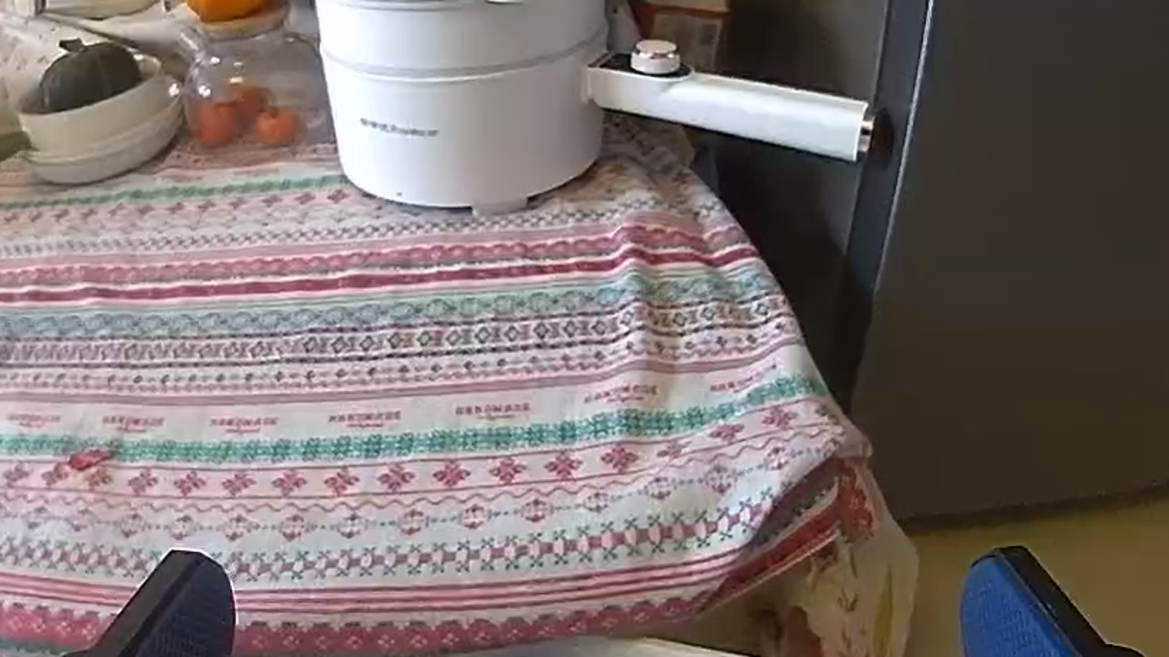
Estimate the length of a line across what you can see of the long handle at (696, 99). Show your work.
Real size ~ 20.5 cm
Edges: (586, 77), (871, 134)
Size in pixels = sqrt((871 - 586)**2 + (134 - 77)**2) = 291 px
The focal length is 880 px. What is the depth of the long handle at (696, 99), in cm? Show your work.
Distance from the camera = focal length * real size / size in pixels = 880 * 20.5 / 291 = 62.0 cm
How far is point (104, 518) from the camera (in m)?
0.39
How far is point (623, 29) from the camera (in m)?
0.72
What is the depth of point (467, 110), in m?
0.59
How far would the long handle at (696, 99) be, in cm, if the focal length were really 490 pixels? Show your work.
Distance from the camera = focal length * real size / size in pixels = 490 * 20.5 / 291 = 34.5 cm
